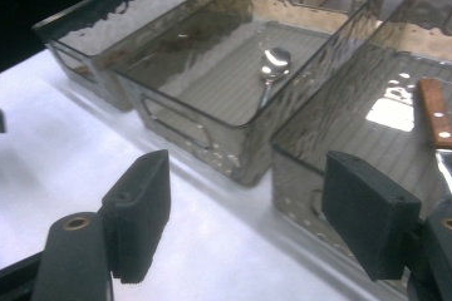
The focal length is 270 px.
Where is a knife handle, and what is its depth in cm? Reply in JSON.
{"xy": [436, 110], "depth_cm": 24.5}
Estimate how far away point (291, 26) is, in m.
0.391
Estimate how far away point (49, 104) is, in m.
0.362
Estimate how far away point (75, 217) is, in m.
0.067
